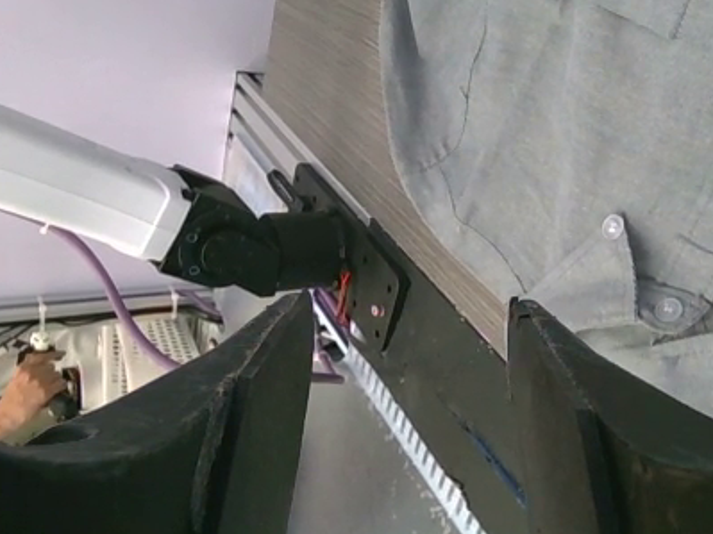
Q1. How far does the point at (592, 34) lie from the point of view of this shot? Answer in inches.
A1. 12.3 inches

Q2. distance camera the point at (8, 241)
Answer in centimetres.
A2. 77.9 centimetres

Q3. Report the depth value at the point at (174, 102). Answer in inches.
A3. 30.6 inches

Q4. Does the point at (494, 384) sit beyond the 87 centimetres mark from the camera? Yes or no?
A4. no

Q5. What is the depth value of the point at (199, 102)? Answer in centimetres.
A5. 78.9 centimetres

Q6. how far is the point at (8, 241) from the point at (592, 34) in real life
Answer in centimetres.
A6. 67.4 centimetres

